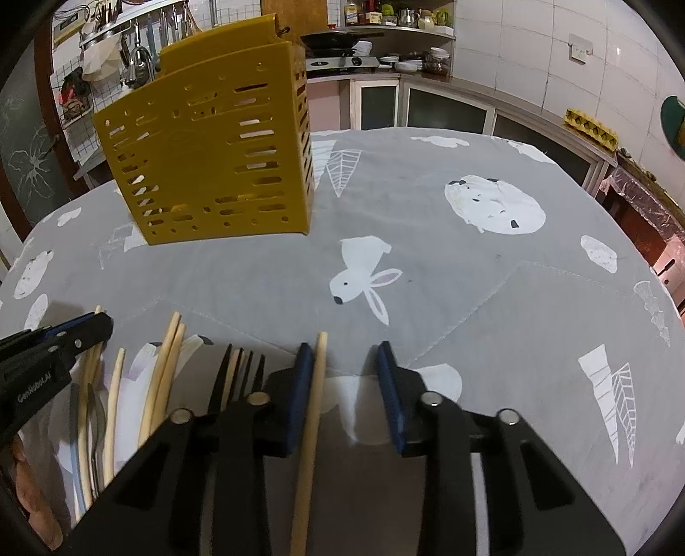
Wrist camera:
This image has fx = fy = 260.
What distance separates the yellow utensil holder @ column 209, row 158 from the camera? approximately 13.8 cm
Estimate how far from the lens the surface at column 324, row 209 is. approximately 20.0 cm
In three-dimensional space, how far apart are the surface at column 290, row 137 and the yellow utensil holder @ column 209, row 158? approximately 5.4 cm
